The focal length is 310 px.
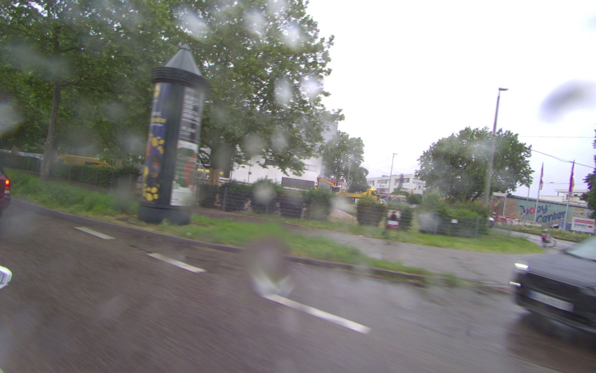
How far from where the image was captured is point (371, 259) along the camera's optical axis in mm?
7870

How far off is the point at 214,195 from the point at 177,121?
10.2 m

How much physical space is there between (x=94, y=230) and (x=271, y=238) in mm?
4391

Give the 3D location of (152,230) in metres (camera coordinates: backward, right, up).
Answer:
(-7.86, -3.76, -0.87)

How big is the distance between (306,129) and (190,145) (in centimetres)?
1329

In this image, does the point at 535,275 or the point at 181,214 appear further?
the point at 181,214

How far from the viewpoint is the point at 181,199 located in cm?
918

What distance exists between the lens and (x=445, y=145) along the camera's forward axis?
75.6 metres

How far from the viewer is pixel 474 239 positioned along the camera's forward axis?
17.7 m

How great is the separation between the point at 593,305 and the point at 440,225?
15.1m

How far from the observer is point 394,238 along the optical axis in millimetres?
13343

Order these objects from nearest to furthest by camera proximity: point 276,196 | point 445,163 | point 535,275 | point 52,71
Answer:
point 535,275 < point 52,71 < point 276,196 < point 445,163

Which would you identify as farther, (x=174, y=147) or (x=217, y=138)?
(x=217, y=138)

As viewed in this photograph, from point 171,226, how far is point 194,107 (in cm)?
352

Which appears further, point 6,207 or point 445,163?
point 445,163

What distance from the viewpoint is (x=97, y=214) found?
896 centimetres

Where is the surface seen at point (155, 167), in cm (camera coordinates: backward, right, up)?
(-886, -415, 76)

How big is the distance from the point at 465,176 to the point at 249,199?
207ft

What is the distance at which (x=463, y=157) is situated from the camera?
69746mm

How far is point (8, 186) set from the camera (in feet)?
20.8

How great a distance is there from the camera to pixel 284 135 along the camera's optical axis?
19.8 m

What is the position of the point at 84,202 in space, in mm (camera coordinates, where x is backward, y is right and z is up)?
(-9167, -6415, -210)

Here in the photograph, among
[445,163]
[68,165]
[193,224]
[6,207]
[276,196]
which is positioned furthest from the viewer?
[445,163]
